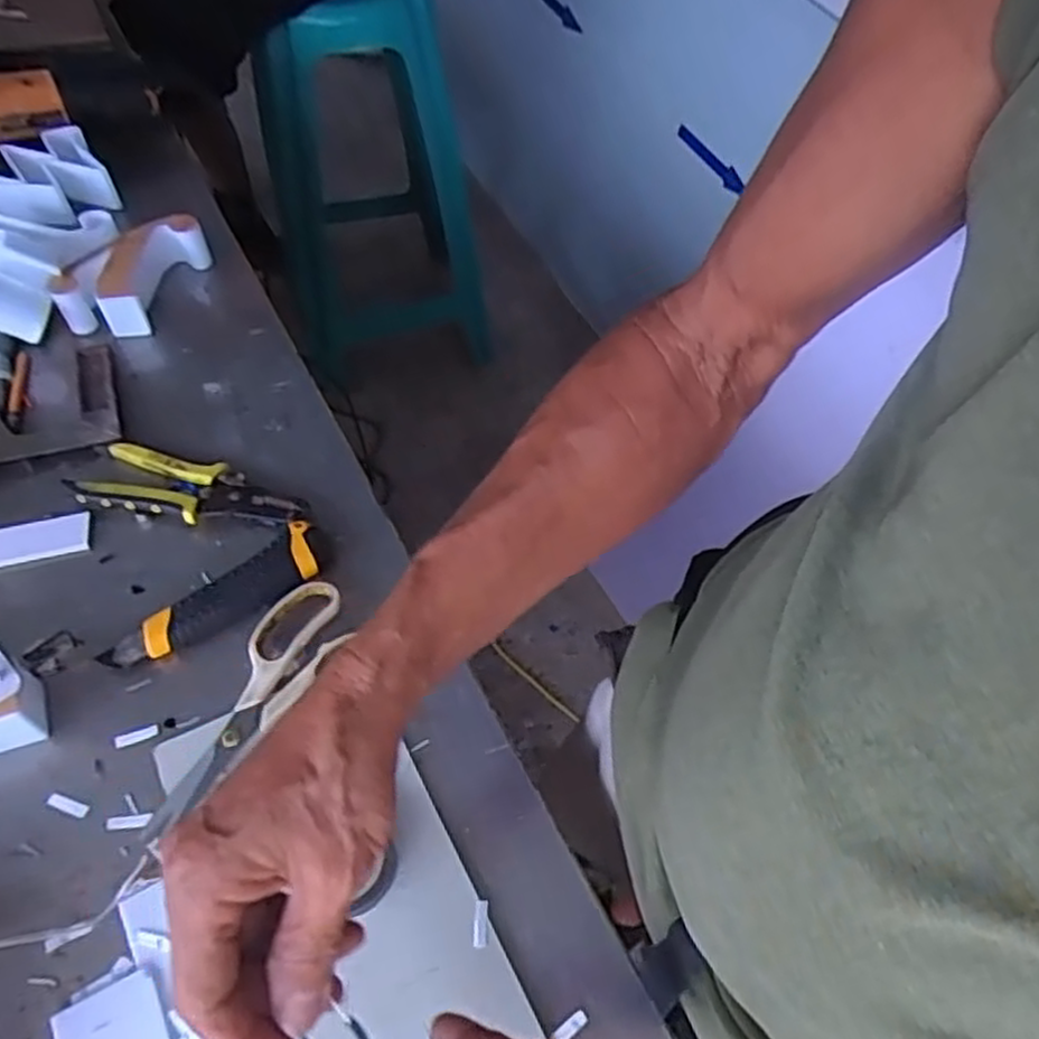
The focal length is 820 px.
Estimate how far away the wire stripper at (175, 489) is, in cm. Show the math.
Opposite edges: (70, 479), (304, 520)
Actual size ≈ 17.9 cm
Size in pixels = √((304 − 70)² + (520 − 479)²) = 238 px
Distance from the camera = focal length × actual size / size in pixels = 820 × 17.9 / 238 = 61.7 cm
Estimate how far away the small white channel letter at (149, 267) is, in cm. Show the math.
Opposite edges: (195, 218), (105, 320)
Actual size ≈ 12.2 cm
Size in pixels = √((195 − 105)² + (320 − 218)²) = 136 px
Distance from the camera = focal length × actual size / size in pixels = 820 × 12.2 / 136 = 73.6 cm
